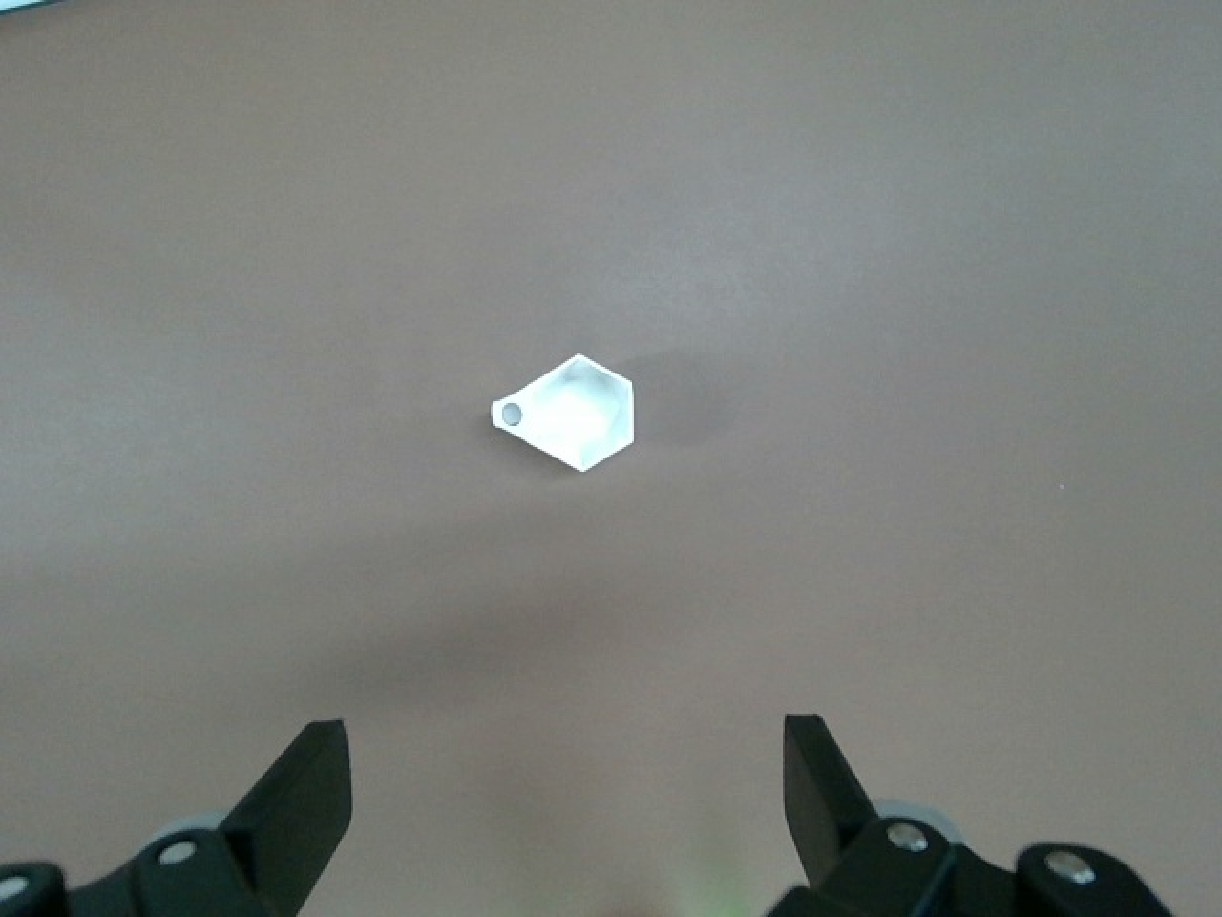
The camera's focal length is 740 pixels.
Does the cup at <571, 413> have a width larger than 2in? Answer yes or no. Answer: Yes.
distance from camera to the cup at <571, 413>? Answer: About 64.3cm.
